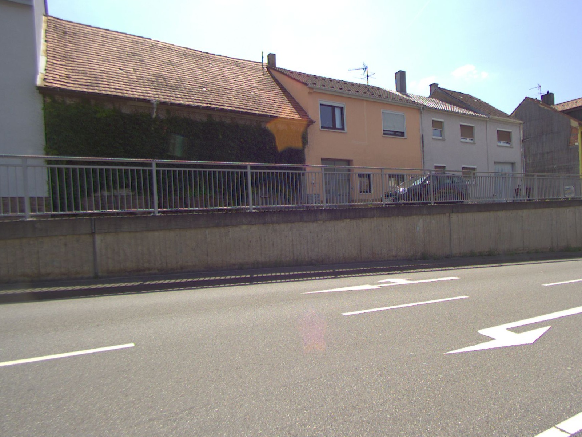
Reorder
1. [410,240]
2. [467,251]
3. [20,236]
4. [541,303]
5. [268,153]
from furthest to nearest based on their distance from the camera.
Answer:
1. [268,153]
2. [467,251]
3. [410,240]
4. [20,236]
5. [541,303]

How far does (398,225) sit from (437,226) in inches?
81.2

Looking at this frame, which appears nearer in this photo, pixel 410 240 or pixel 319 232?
pixel 319 232

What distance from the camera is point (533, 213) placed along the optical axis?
16591mm

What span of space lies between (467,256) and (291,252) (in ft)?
23.4

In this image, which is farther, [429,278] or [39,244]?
[429,278]

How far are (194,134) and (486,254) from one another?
42.9 feet

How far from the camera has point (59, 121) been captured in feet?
43.8

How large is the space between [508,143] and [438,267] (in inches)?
908

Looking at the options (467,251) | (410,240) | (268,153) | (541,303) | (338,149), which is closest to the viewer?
(541,303)

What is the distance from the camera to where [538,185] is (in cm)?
1693

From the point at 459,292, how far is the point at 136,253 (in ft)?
23.9

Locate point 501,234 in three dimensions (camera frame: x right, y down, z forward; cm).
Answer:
(936, 67, 1540)

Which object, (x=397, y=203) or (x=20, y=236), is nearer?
(x=20, y=236)

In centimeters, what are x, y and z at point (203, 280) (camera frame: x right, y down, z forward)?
(-196, 135, 827)

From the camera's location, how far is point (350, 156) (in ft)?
66.7

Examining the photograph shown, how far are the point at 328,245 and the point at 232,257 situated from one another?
10.2 ft

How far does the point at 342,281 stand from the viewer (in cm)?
863

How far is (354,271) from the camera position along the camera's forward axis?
1006 centimetres

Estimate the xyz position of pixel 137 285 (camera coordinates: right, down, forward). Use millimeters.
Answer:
(-3179, 1346, 7676)

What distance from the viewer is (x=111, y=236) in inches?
333

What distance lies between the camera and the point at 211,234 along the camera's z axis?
951 cm

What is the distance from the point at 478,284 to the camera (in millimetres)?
8230
